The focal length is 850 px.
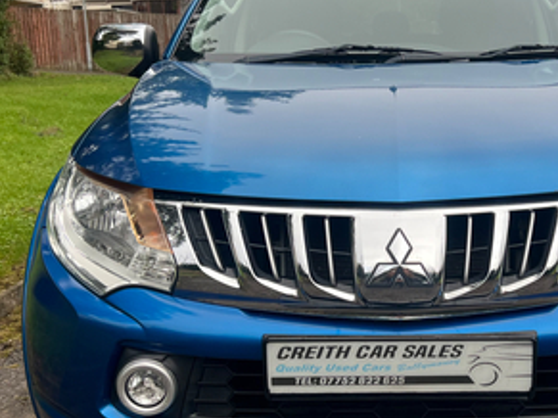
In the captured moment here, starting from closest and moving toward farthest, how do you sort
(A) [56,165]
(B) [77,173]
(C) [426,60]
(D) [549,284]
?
(D) [549,284]
(B) [77,173]
(C) [426,60]
(A) [56,165]

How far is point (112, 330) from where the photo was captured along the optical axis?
75.4 inches

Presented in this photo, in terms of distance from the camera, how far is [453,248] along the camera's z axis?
181 cm

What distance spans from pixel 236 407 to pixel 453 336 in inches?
19.9

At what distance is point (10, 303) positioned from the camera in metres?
5.06

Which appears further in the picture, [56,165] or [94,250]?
[56,165]

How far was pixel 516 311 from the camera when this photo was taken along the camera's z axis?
177 centimetres

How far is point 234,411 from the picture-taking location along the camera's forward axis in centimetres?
188

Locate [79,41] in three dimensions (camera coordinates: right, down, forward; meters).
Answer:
(-6.66, -5.68, 30.03)

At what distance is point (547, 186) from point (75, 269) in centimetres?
110

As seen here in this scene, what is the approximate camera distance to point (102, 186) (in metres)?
2.14

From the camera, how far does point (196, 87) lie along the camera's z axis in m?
2.59

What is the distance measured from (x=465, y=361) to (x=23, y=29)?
27511 millimetres

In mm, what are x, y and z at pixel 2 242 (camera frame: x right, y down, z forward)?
(-1859, 232, 6092)

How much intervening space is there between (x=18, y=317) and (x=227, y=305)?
3.38m

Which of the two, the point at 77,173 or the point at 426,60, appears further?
the point at 426,60

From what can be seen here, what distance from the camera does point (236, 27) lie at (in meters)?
3.24

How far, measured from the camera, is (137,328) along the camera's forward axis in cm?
189

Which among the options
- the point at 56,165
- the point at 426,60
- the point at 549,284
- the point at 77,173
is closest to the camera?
the point at 549,284

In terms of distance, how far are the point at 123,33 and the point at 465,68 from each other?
1498mm

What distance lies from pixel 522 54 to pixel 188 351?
1651 millimetres

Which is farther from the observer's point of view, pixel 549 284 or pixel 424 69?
pixel 424 69

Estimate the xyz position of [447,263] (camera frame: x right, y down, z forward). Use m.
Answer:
(0.37, 0.12, 1.81)
